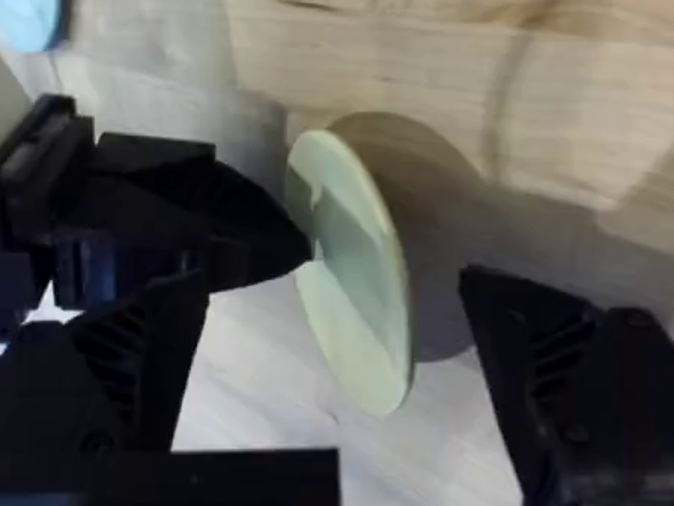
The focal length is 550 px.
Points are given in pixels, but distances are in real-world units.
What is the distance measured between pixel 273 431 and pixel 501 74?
0.868 feet

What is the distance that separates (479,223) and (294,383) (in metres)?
0.163

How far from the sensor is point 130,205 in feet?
0.674

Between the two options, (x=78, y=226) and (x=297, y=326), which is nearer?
(x=78, y=226)

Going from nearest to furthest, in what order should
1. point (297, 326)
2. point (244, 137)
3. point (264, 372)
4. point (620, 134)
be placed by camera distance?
1. point (620, 134)
2. point (244, 137)
3. point (297, 326)
4. point (264, 372)

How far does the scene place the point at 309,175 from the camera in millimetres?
233

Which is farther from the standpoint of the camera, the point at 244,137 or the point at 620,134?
the point at 244,137

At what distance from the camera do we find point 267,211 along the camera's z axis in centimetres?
24.8

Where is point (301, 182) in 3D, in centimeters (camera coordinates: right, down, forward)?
(-1.6, -3.1, 24.2)

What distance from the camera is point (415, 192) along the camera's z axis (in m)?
0.218

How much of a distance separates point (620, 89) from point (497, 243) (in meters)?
0.067

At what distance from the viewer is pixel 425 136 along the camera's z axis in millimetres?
206

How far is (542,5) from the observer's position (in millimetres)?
165

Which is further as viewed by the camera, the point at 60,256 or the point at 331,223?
the point at 331,223

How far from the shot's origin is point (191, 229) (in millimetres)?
204

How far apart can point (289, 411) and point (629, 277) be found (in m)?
0.217

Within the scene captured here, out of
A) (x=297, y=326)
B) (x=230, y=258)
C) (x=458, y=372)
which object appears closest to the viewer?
(x=230, y=258)

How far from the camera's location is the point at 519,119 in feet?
0.600

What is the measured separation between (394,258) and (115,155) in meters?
0.138

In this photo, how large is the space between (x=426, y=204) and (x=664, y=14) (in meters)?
0.098

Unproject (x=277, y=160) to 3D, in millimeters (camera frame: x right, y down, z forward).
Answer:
(-28, -44, 259)

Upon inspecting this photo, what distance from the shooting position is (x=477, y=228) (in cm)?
20.8

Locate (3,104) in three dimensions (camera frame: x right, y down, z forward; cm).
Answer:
(-12.4, -5.5, 20.2)
